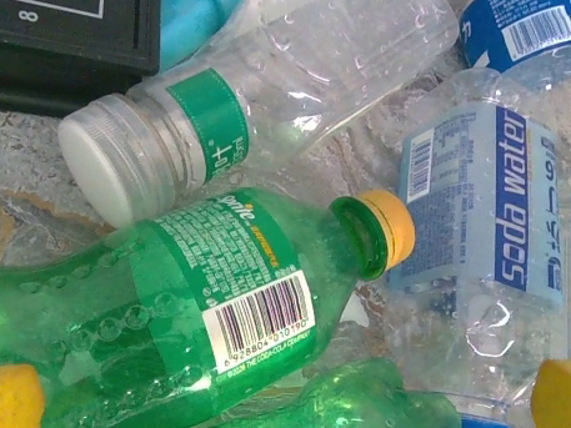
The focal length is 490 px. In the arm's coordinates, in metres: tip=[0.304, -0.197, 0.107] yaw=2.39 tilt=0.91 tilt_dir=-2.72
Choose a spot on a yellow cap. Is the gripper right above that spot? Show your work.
Yellow cap: pixel (391, 212)
Where the gripper would land: (223, 392)
Offset right in the picture ≈ 0.063 m
Offset up in the picture ≈ 0.060 m
Picture right, in the arm's axes = (cos(yaw), sin(yaw)) = (cos(2.39), sin(2.39)) = (-0.731, 0.683)
Picture up, in the arm's axes = (-sin(yaw), cos(yaw)) = (-0.683, -0.731)
Move = offset right * picture right + offset up * picture up = 0.063 * (-0.731, 0.683) + 0.060 * (-0.683, -0.731) = (-0.087, -0.001) m
New position = tip + move = (0.304, -0.197) + (-0.087, -0.001) = (0.217, -0.198) m
Distance to move = sqrt((-0.087)^2 + (-0.001)^2) = 0.087 m
Lined up (within 0.02 m)? 0.087 >= 0.02, so no
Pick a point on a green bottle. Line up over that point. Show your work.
Green bottle: pixel (153, 330)
Where the gripper would land: (223, 392)
Offset right in the picture ≈ -0.020 m
Offset up in the picture ≈ 0.014 m
Picture right, in the arm's axes = (cos(yaw), sin(yaw)) = (cos(2.39), sin(2.39)) = (-0.731, 0.683)
Picture up, in the arm's axes = (-sin(yaw), cos(yaw)) = (-0.683, -0.731)
Move = offset right * picture right + offset up * picture up = -0.020 * (-0.731, 0.683) + 0.014 * (-0.683, -0.731) = (0.005, -0.024) m
New position = tip + move = (0.304, -0.197) + (0.005, -0.024) = (0.309, -0.221) m
Distance to move = sqrt(0.005^2 + (-0.024)^2) = 0.025 m
Lined up already (within 0.02 m)? 0.025 >= 0.02, so no
